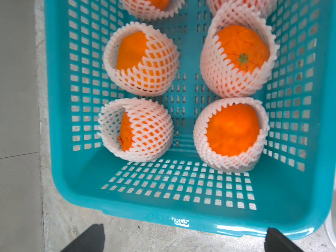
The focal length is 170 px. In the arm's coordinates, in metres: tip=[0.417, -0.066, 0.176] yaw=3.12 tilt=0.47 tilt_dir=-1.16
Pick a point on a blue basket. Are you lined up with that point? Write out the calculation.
Blue basket: at (213, 223)
Spot straight below the gripper: (207, 171)
Error right in the image ~ 0.012 m
Error up in the image ~ -0.027 m
Image right, in the arm's axes = (cos(yaw), sin(yaw)) = (cos(3.12), sin(3.12)) = (-1.000, 0.022)
Image up, in the arm's axes = (-sin(yaw), cos(yaw)) = (-0.022, -1.000)
Move = error right * image right + error up * image up = 0.012 * (-1.000, 0.022) + (-0.027) * (-0.022, -1.000) = (-0.011, 0.027) m
New position = tip + move = (0.417, -0.066) + (-0.011, 0.027) = (0.406, -0.039) m
Distance to move = sqrt((-0.011)**2 + 0.027**2) = 0.029 m
Lined up (within 0.02 m)? 0.029 >= 0.02, so no
